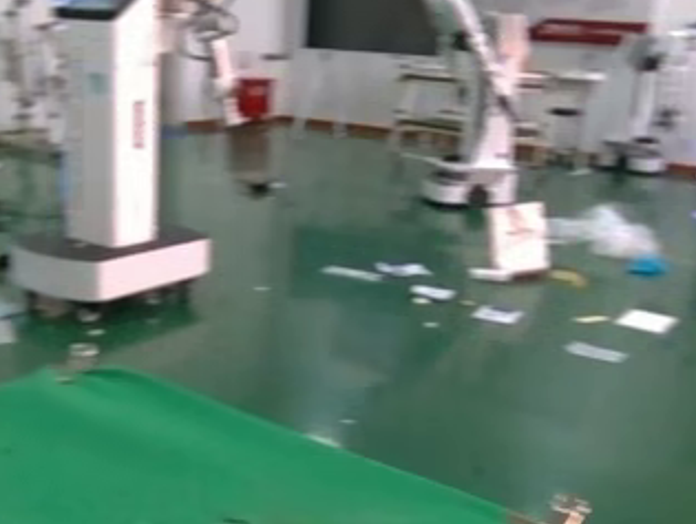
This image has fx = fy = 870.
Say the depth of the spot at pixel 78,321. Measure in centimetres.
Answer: approx. 299.6 cm
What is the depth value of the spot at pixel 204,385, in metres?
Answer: approx. 2.585 m
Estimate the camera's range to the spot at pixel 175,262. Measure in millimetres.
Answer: approx. 3092 mm
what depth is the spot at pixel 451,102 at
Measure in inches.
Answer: approx. 252.1 in
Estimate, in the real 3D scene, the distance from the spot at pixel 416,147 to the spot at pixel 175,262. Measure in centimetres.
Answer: approx. 372.7 cm
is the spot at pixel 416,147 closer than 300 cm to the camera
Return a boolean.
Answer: false
